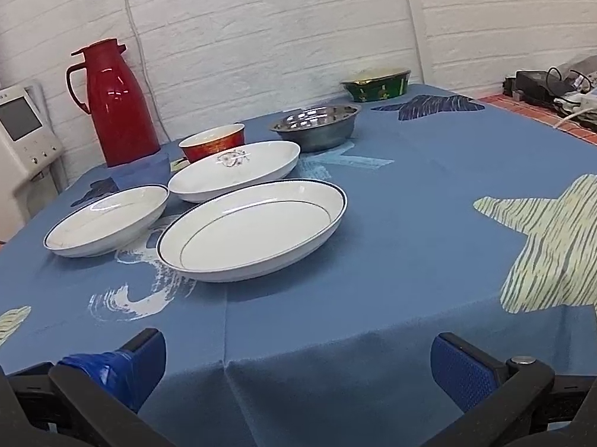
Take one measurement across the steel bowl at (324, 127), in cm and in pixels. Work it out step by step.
Physical size ≈ 11.0 cm
Edge pixels: (280, 136), (354, 121)
Size in pixels = √((354 - 280)² + (136 - 121)²) = 76 px
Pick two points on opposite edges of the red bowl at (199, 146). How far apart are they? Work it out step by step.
Physical size ≈ 9.7 cm
Edge pixels: (183, 152), (243, 130)
Size in pixels = √((243 - 183)² + (152 - 130)²) = 64 px
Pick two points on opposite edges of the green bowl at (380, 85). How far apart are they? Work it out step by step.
Physical size ≈ 13.9 cm
Edge pixels: (346, 89), (408, 82)
Size in pixels = √((408 - 346)² + (89 - 82)²) = 62 px
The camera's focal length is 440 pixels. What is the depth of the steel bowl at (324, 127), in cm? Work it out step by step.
Distance from the camera = focal length · physical size / size in pixels = 440 · 11.0 / 76 = 63.7 cm
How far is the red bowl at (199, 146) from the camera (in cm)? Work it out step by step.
Distance from the camera = focal length · physical size / size in pixels = 440 · 9.7 / 64 = 66.7 cm
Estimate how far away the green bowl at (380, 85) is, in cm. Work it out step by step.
Distance from the camera = focal length · physical size / size in pixels = 440 · 13.9 / 62 = 98.6 cm
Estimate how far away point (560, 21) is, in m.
1.03
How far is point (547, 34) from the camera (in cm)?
104.5
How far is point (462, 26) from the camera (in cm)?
102.5
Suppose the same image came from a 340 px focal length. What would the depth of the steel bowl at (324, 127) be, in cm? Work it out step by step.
Distance from the camera = focal length · physical size / size in pixels = 340 · 11.0 / 76 = 49.2 cm
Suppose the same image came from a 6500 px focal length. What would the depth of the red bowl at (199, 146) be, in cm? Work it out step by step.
Distance from the camera = focal length · physical size / size in pixels = 6500 · 9.7 / 64 = 985.2 cm
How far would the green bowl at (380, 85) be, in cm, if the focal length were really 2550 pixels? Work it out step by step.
Distance from the camera = focal length · physical size / size in pixels = 2550 · 13.9 / 62 = 571.7 cm
